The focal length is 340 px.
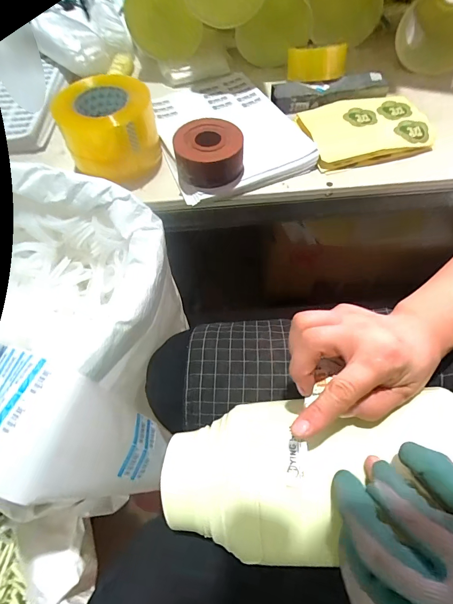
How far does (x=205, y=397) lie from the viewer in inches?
14.01

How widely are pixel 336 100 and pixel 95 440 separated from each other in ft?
2.059

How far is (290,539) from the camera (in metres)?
0.251

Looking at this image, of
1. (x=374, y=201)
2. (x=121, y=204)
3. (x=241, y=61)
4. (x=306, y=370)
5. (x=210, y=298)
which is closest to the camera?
(x=306, y=370)

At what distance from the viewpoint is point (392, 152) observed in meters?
0.520

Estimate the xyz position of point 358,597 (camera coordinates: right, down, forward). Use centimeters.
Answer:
(7.5, 16.8, 19.2)

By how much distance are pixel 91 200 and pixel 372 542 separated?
433 millimetres

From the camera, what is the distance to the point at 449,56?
76.5 centimetres

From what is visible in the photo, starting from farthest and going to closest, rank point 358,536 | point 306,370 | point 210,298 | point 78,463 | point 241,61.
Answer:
point 210,298
point 241,61
point 78,463
point 306,370
point 358,536

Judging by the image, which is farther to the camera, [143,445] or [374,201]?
[374,201]

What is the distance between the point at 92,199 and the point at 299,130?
0.358 meters

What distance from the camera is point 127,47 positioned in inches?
27.79

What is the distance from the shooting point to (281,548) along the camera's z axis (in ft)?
0.844

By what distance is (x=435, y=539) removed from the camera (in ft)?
0.616

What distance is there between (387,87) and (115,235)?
21.26 inches

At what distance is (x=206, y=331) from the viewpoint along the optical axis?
0.399 m

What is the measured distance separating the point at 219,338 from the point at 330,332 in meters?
0.160

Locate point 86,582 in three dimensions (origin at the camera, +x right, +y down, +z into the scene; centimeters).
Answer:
(-20.7, 41.4, 49.7)

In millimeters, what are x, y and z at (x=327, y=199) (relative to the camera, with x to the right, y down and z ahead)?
(154, -158, 515)

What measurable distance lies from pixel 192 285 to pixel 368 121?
76.0 cm

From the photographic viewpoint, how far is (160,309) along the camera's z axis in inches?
15.71

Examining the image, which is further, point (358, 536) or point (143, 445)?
point (143, 445)

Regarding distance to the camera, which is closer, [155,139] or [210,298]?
[155,139]
